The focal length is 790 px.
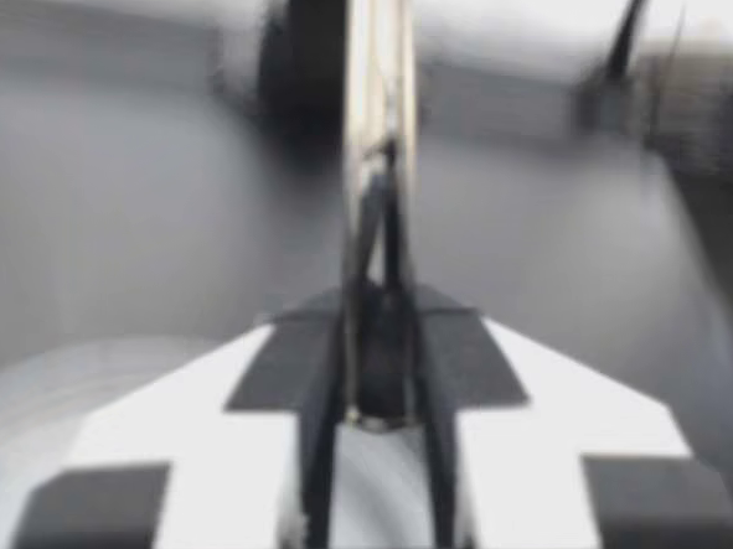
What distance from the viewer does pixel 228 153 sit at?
2.076 feet

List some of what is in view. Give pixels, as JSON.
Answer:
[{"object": "clear plastic fork", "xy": [376, 125]}]

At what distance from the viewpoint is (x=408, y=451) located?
424mm

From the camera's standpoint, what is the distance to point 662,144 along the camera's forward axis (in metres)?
0.785

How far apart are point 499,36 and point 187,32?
0.370 meters

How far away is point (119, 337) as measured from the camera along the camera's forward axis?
0.454 m

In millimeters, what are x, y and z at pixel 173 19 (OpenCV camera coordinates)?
(-200, -264, 821)

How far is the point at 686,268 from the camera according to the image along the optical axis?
612 mm

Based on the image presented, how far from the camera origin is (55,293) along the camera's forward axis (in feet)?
1.551

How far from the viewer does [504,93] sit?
815 millimetres

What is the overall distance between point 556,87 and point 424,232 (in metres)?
0.348

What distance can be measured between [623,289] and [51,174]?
16.58 inches

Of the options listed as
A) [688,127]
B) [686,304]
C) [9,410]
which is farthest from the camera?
[688,127]

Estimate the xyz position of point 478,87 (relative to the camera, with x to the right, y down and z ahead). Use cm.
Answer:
(11.5, -19.4, 81.6)

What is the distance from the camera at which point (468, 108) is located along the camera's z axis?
2.543ft

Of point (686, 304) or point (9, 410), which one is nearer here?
point (9, 410)

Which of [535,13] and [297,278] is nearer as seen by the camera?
[297,278]

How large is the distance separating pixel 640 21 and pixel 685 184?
0.648 feet
